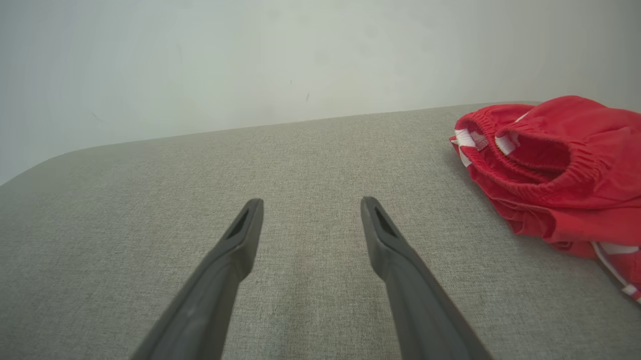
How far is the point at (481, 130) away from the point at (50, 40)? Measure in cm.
~84.1 centimetres
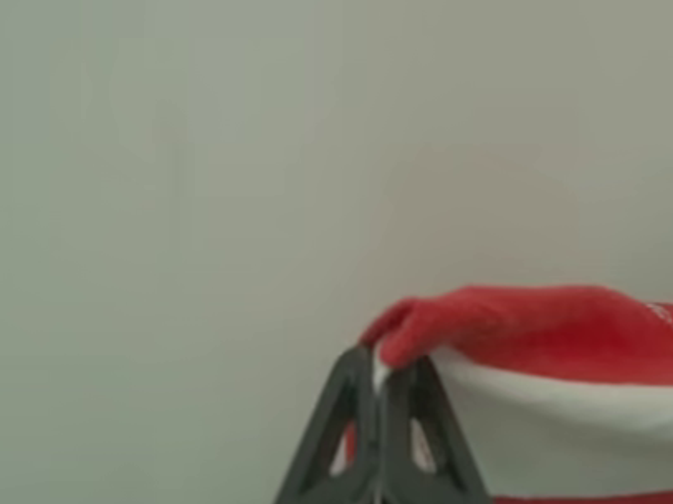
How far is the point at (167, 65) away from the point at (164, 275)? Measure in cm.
~7.3 centimetres
